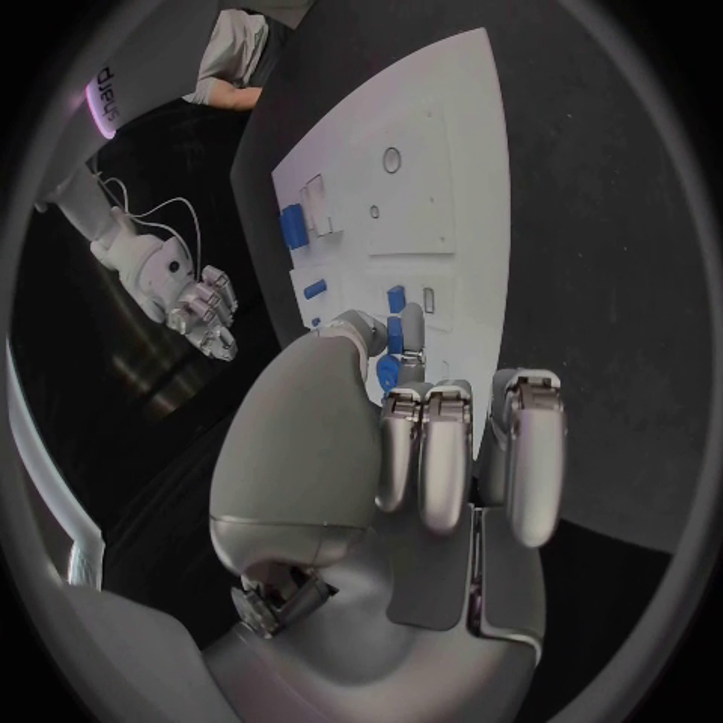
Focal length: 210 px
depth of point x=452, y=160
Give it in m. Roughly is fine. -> 0.13 m.
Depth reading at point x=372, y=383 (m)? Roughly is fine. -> 0.35 m.
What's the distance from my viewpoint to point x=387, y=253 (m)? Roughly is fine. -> 0.22 m.
